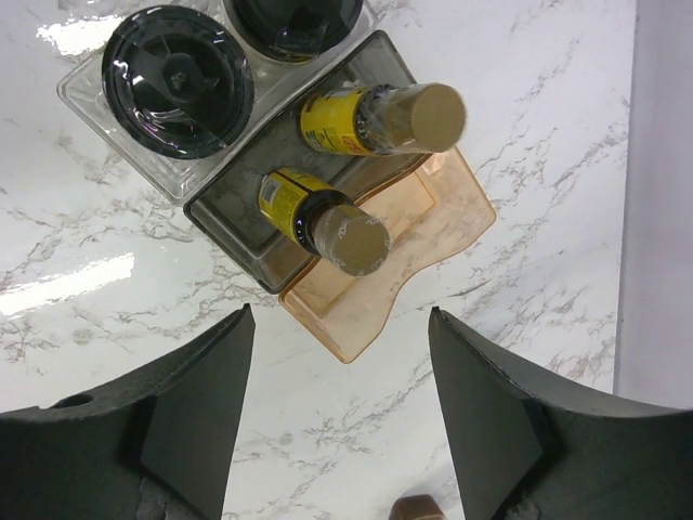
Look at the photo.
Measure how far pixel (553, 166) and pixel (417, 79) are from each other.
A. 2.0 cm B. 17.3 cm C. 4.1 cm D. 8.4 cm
B
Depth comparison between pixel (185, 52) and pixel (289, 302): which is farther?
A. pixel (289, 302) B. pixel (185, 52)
A
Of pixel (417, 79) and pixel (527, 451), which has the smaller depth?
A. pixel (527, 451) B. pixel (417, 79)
A
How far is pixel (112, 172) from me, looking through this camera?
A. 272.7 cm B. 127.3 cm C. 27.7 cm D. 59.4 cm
C
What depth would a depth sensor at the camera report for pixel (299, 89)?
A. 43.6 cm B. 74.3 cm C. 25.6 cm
C
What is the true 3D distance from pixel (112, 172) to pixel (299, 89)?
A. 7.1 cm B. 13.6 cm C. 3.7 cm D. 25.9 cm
B
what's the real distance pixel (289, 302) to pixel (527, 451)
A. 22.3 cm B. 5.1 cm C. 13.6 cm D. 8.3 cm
A
